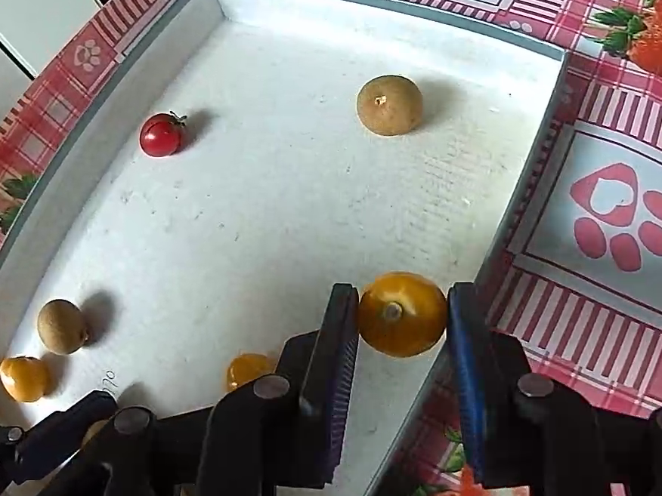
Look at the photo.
If you ran a tape measure from the lens to each object, which of the tan round fruit located at [388, 100] or the small round orange-yellow fruit located at [400, 312] would give the larger reading?

the tan round fruit

If y counts upward from the bottom of the image, does min(y of the tan round fruit located at [388, 100], y of the small round orange-yellow fruit located at [400, 312]) equal the y of the tan round fruit located at [388, 100]?

no

If the photo is trimmed a little at a time from the top, which of the tan round fruit located at [388, 100] or the small round orange-yellow fruit located at [400, 312] gets cut off first?

the tan round fruit

Pulled directly away from the camera, would the tan round fruit located at [388, 100] lead the way ahead of the small round orange-yellow fruit located at [400, 312]?

yes

